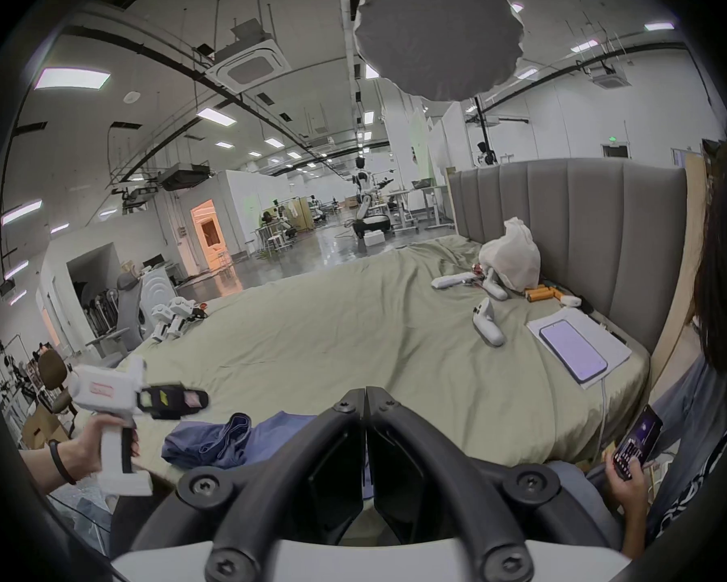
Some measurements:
Order point 285,213 and point 539,361 by distance to the camera: which is closest? Reply in plain English. -> Comparing point 285,213 and point 539,361, the smaller distance from the camera belongs to point 539,361.
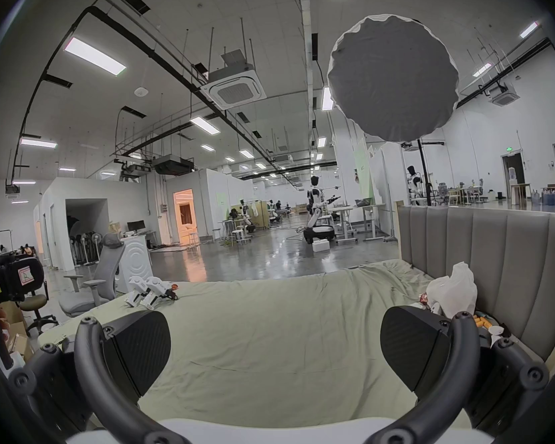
Order point 366,316 and point 183,89 by distance to the camera: which is closest? Reply in plain English. -> Comparing point 366,316 and point 183,89, the smaller distance from the camera belongs to point 366,316.
